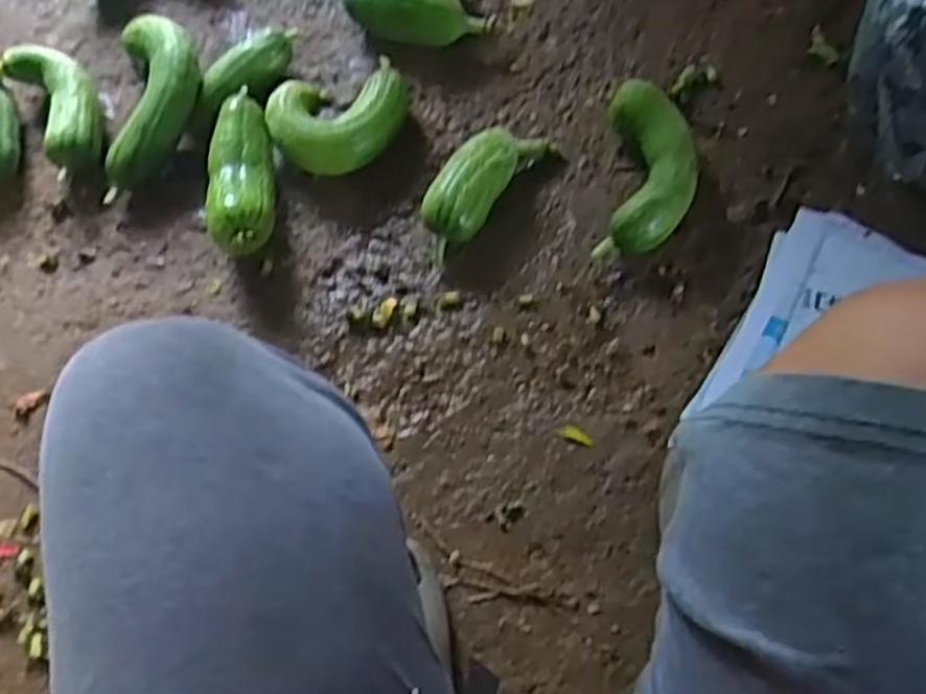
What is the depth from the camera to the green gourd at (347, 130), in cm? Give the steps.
Opposite edges: (270, 137), (409, 104)
True size across the view ~ 14.9 cm
Apparent size = sqrt((409 - 270)**2 + (137 - 104)**2) = 143 px
Focal length ~ 830 px
Depth = focal length * true size / apparent size = 830 * 14.9 / 143 = 86.5 cm
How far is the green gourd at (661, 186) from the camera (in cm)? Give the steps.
Opposite edges: (652, 82), (633, 254)
True size across the view ~ 17.4 cm
Apparent size = sqrt((652 - 633)**2 + (254 - 82)**2) = 173 px
Depth = focal length * true size / apparent size = 830 * 17.4 / 173 = 83.5 cm
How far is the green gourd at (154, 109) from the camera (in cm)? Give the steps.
Opposite edges: (138, 15), (114, 199)
True size across the view ~ 19.7 cm
Apparent size = sqrt((138 - 114)**2 + (199 - 15)**2) = 186 px
Depth = focal length * true size / apparent size = 830 * 19.7 / 186 = 87.9 cm
